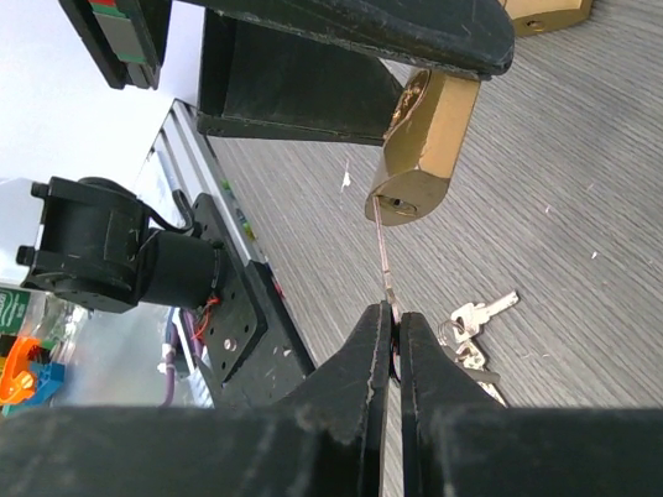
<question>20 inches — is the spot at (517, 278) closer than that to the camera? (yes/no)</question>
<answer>Yes</answer>
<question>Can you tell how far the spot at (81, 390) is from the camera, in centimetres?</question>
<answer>73</answer>
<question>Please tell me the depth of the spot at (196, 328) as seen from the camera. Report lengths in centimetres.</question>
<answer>50</answer>
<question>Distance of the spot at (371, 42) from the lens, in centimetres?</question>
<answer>11</answer>
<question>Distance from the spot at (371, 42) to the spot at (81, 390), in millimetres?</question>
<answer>733</answer>
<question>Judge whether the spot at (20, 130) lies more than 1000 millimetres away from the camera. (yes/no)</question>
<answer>No</answer>
